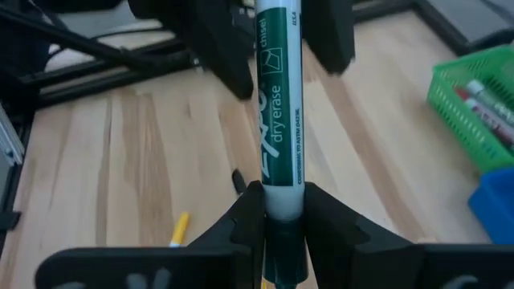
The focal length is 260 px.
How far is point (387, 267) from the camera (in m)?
0.045
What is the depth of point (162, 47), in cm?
48.0
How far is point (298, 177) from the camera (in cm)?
9.3
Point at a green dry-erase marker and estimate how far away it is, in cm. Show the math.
Position in the image: (279, 112)
Edge pixels: (260, 144), (303, 143)
Span in pixels = √((303 − 260)² + (144 − 143)²) = 43 px
Physical span ≈ 1.5 cm
Distance from the camera = focal length × physical span ÷ span in pixels = 260 × 1.5 ÷ 43 = 9.1 cm
